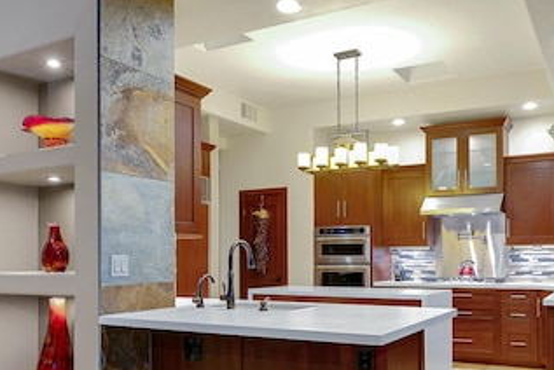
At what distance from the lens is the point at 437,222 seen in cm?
669

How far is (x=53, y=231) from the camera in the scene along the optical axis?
340 cm

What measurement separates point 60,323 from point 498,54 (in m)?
4.58

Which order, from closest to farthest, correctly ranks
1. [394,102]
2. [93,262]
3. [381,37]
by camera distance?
[93,262]
[381,37]
[394,102]

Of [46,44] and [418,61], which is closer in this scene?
[46,44]

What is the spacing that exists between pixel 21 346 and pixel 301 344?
210cm

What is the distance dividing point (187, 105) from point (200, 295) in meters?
1.59

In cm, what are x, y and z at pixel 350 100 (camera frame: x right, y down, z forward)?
(94, -103, 688)

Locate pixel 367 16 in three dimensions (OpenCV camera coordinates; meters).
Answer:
(0.76, -1.35, 4.57)

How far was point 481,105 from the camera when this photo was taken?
602cm

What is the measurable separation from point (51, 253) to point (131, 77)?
1.15 meters

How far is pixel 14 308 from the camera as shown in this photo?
3.59 meters

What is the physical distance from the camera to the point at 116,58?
3062mm

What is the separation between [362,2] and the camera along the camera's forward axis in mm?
3419

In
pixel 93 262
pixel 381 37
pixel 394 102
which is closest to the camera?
pixel 93 262

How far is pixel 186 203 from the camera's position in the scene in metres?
4.17

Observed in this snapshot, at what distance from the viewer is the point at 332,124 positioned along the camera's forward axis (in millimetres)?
7080

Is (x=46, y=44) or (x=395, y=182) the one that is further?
(x=395, y=182)

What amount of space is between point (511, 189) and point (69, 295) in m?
4.90

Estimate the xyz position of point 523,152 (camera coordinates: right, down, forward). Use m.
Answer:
(2.99, -0.39, 6.37)

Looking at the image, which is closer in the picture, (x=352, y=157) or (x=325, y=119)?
(x=352, y=157)

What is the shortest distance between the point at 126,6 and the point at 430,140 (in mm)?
4348

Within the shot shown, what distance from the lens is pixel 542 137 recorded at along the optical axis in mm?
6304
